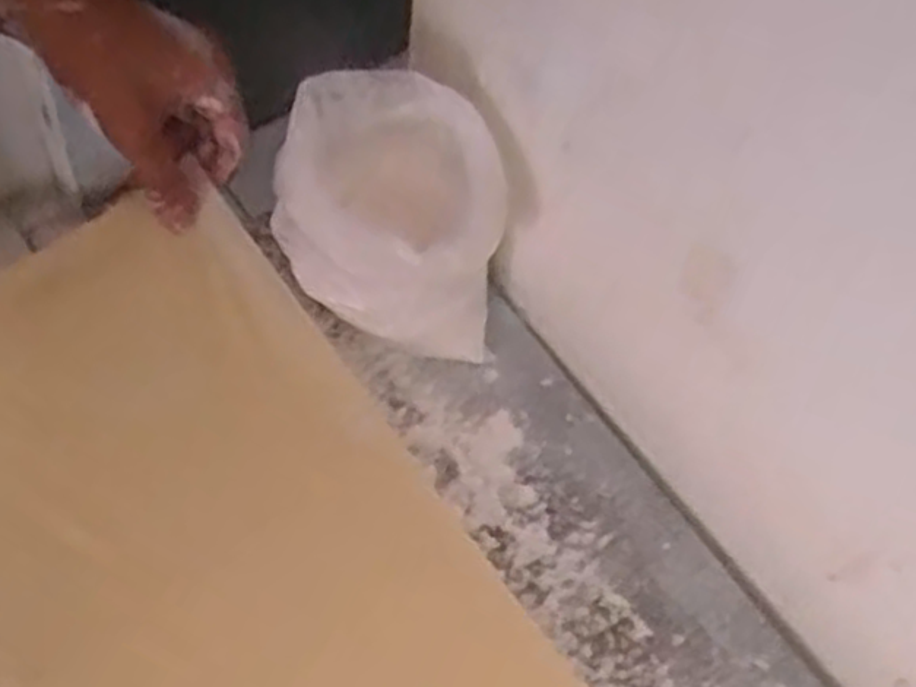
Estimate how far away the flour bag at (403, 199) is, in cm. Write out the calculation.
Opposite edges: (407, 69), (408, 351)
Physical span: about 14.6 cm
Apparent span = sqrt((408 - 407)^2 + (351 - 69)^2) = 282 px
Focal length: about 1050 px
Depth = focal length * physical span / apparent span = 1050 * 14.6 / 282 = 54.4 cm
